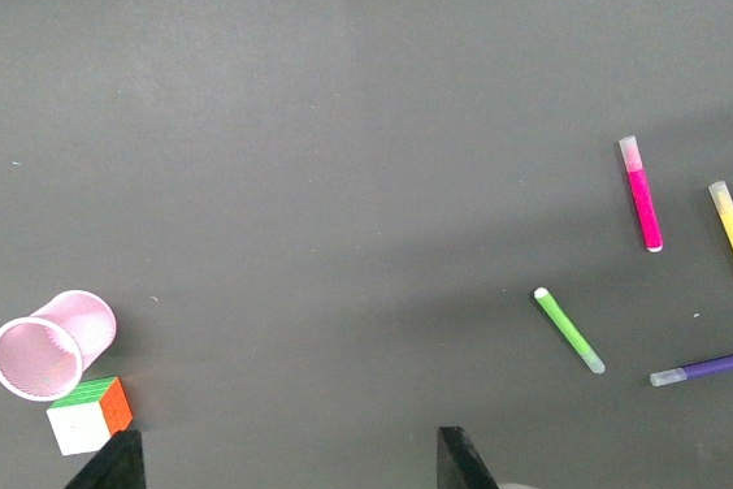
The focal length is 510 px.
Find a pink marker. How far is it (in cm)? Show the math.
Pixel: (641, 194)
Opposite edges: (626, 137), (656, 251)
Apparent size = √((656 − 626)² + (251 − 137)²) = 118 px
Real size ≈ 13.2 cm
Distance = focal length × real size ÷ apparent size = 510 × 13.2 ÷ 118 = 57.1 cm
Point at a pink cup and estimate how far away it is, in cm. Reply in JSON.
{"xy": [43, 350], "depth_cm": 52.2}
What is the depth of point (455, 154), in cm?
53.5
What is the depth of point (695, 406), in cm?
61.6
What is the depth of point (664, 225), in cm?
55.5
